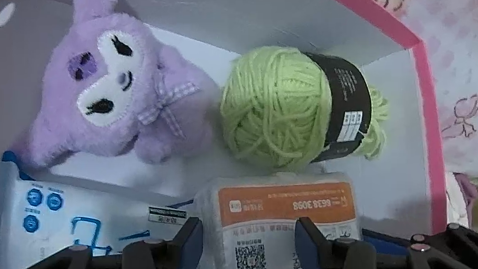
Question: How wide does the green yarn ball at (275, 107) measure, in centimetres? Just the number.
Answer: 6

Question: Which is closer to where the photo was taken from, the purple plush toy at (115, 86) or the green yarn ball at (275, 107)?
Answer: purple plush toy

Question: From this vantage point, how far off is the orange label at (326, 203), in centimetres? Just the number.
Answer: 18

